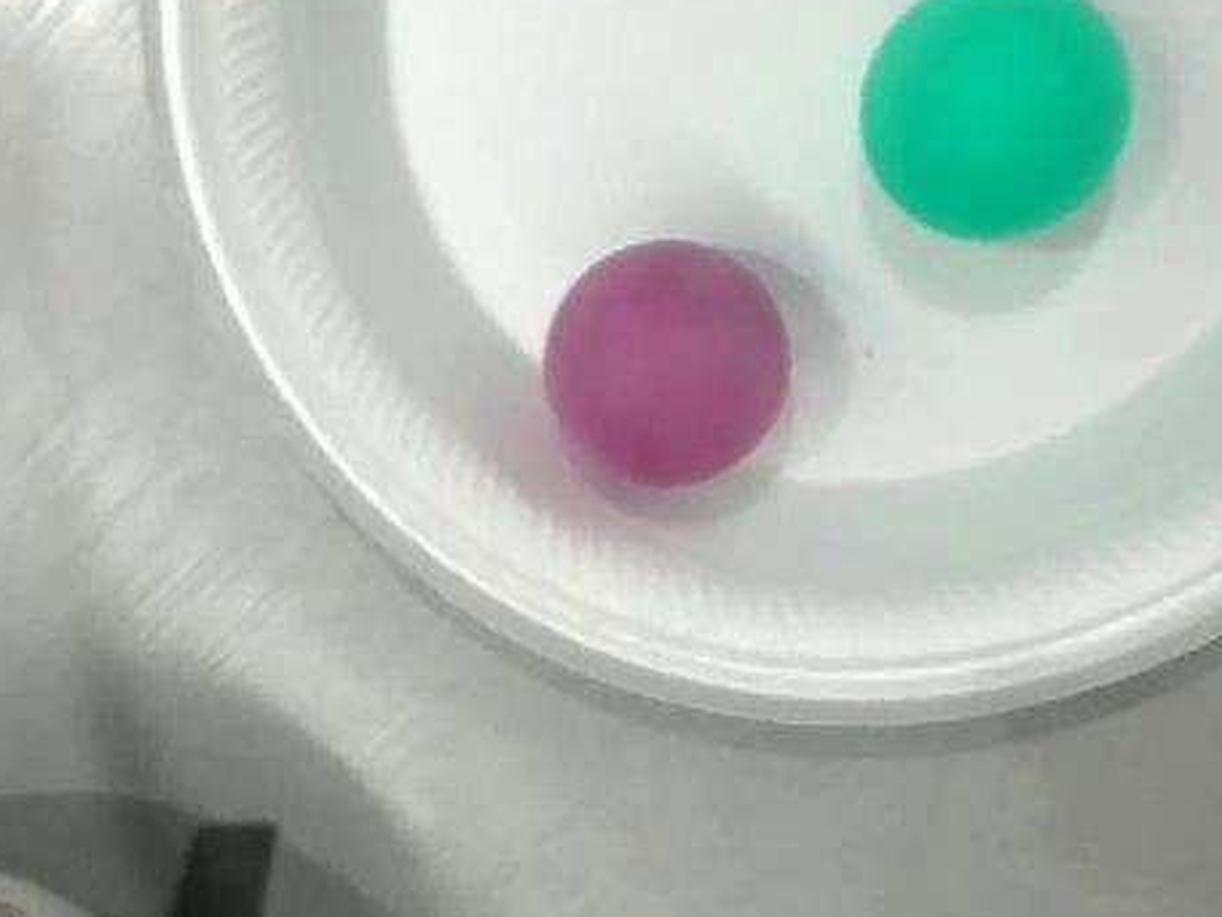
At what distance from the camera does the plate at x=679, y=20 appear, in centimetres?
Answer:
32.4 centimetres
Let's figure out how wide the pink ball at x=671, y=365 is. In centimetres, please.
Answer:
4.0 centimetres
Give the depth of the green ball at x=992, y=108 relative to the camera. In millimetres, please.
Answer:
291 millimetres
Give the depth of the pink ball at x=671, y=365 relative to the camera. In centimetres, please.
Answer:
31.0 centimetres
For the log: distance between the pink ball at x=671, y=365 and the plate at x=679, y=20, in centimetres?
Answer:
6.1 centimetres
